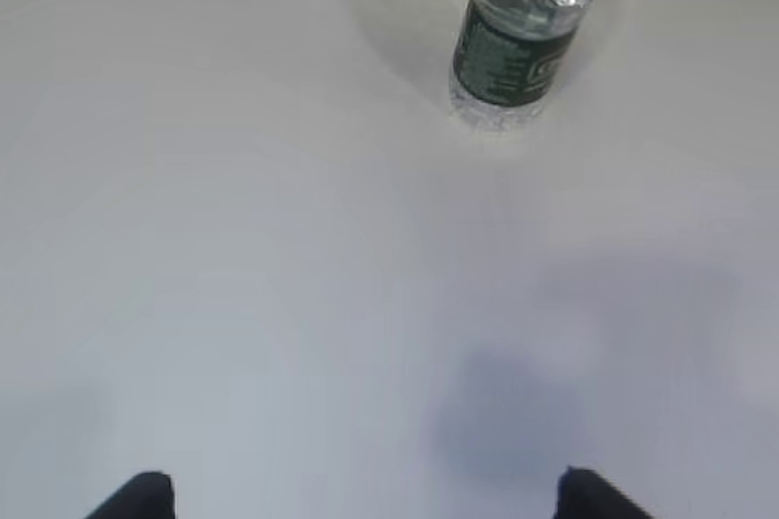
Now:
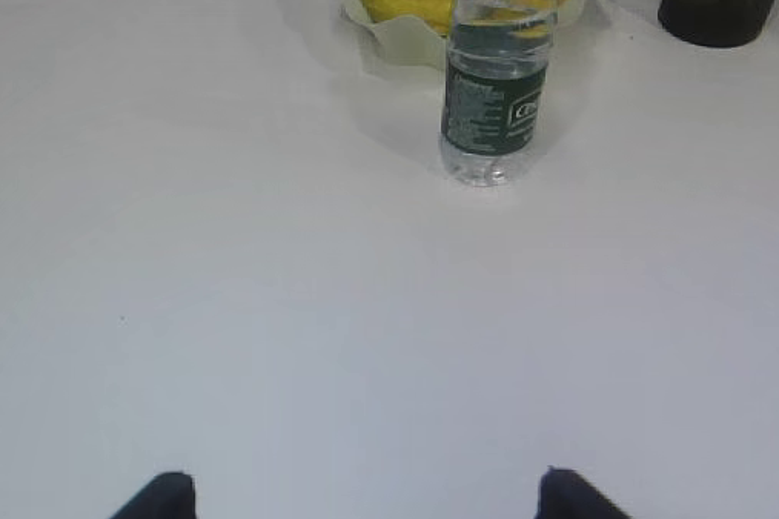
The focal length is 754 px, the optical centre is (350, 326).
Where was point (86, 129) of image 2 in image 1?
[52, 12]
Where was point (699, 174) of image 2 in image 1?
[723, 136]
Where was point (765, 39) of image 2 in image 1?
out of view
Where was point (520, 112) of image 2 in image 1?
[542, 69]
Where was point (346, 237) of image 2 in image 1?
[340, 186]
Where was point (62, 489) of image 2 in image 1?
[48, 461]
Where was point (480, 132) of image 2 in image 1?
[495, 84]
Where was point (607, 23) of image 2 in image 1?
out of view
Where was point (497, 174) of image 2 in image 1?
[508, 121]
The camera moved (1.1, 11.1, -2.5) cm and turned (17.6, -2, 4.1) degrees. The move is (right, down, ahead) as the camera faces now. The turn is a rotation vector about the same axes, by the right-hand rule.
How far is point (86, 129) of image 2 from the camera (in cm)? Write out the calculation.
In image 1: (52, 12)
Lens distortion: small
Corrected for the turn = (52, 12) rotated by (-17.6, 2, -4.1) degrees = (90, 281)
Parallax in y = 281 - 129 = 152 px
Pixels from centre = 281 - 326 = -45 px
Depth = (focal length × move down - pixels from centre × move ahead) / parallax = (754 × 11.1 - (-45) × (-2.5)) / 152 = (8369.4 - 112.5) / 152 = 8256.9 / 152 = 54.3 cm
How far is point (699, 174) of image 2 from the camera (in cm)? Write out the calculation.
In image 1: (723, 136)
Lens distortion: small
Corrected for the turn = (723, 136) rotated by (-17.6, 2, -4.1) degrees = (737, 344)
Parallax in y = 344 - 174 = 170 px
Pixels from centre = 344 - 326 = 18 px
Depth = (focal length × move down - pixels from centre × move ahead) / parallax = (754 × 11.1 - 18 × (-2.5)) / 170 = (8369.4 - (-45)) / 170 = 8414.4 / 170 = 49.5 cm
